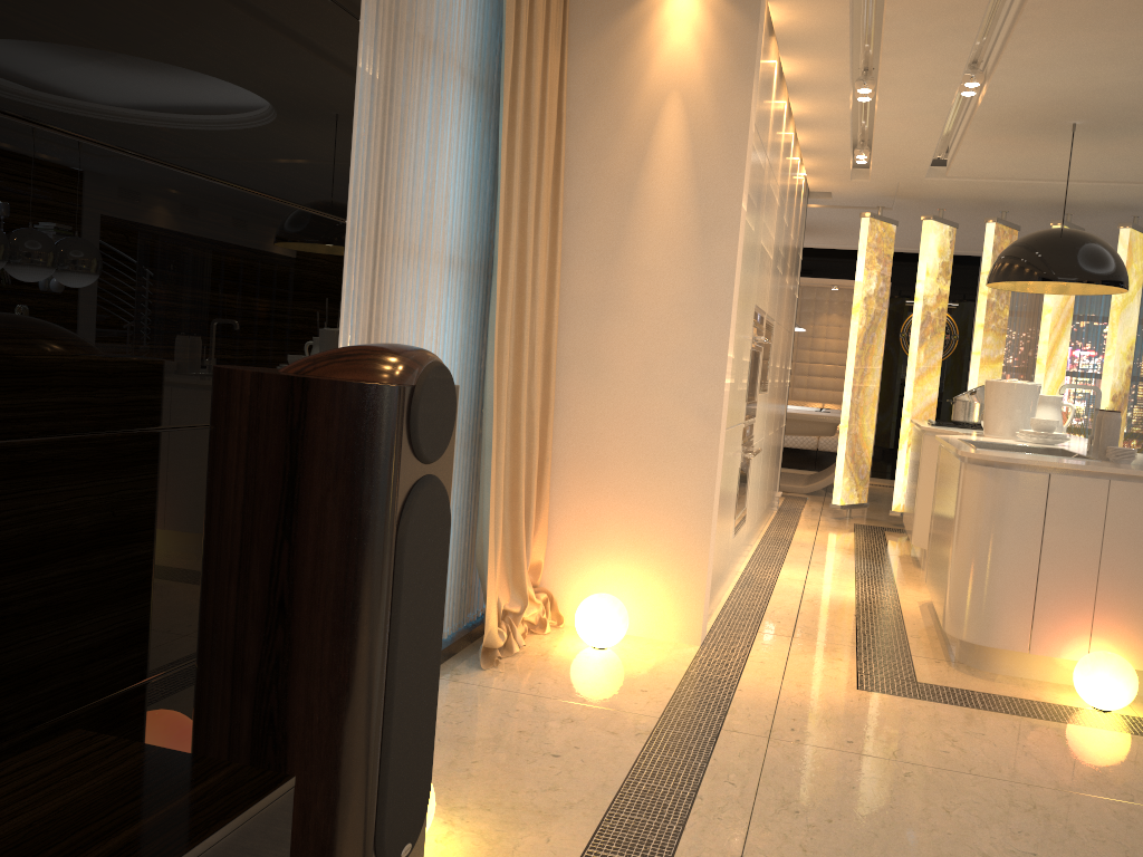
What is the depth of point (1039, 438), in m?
5.160
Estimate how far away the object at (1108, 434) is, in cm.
413.0
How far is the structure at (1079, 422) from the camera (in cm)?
436.5
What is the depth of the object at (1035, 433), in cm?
517.4
